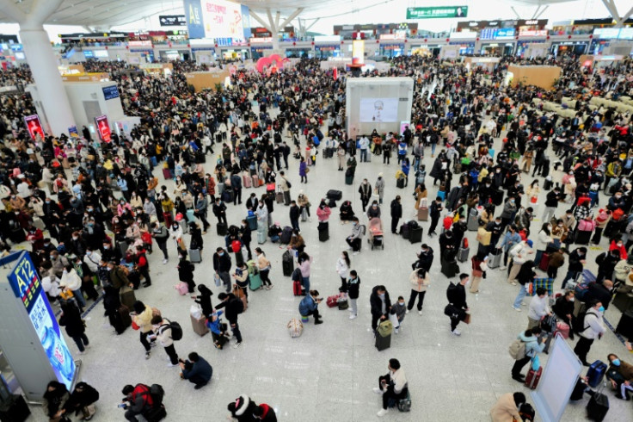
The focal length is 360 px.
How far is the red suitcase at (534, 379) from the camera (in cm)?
602.0
